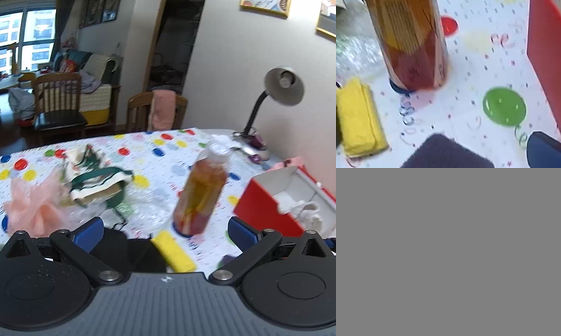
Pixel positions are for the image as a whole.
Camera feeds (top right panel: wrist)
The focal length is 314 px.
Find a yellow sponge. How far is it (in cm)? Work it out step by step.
Pixel: (359, 118)
Endpoints: (338, 121), (377, 112)
Span in the image = √((377 − 338)² + (121 − 112)²) = 40 px
Actual span ≈ 4.0 cm
Depth = focal length × actual span / span in the image = 314 × 4.0 / 40 = 31.4 cm
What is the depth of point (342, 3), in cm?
41.3
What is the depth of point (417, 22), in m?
0.274
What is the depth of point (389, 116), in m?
0.320
